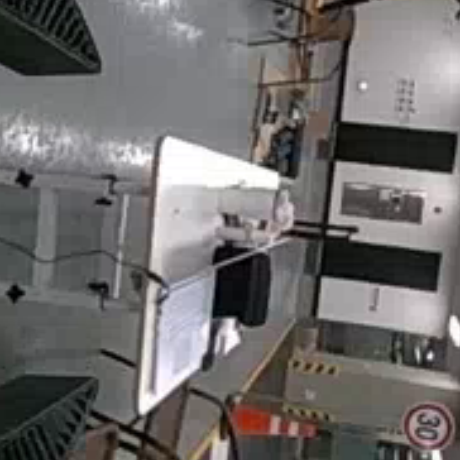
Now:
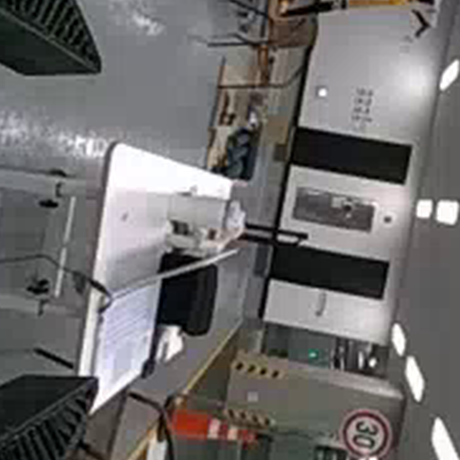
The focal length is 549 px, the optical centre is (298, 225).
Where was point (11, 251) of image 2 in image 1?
[71, 248]
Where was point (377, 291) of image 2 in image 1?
[431, 284]
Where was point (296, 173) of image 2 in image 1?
[342, 168]
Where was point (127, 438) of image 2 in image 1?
[192, 433]
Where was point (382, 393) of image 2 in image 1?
[443, 385]
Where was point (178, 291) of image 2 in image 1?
[233, 283]
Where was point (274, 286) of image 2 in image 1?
[326, 283]
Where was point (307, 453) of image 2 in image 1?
[368, 449]
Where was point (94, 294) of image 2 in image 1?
[152, 286]
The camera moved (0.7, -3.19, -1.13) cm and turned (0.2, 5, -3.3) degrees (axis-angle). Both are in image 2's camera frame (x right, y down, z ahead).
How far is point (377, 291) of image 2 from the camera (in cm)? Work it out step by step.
Match in image 1: (431, 284)
Lens distortion: small
With the camera's turn undone = (431, 284) rotated by (-0.2, -5, 3.3) degrees = (378, 291)
Parallax in x = 378 - 377 = 1 px, too small to triangulate
Depth by eye ≈ 914.4 cm
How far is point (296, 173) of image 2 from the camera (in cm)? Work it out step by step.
Match in image 1: (342, 168)
Lens distortion: small
With the camera's turn undone = (342, 168) rotated by (-0.2, -5, 3.3) degrees = (297, 171)
Parallax in y = 171 - 173 = -2 px, too small to triangulate
Depth by eye ≈ 917.4 cm
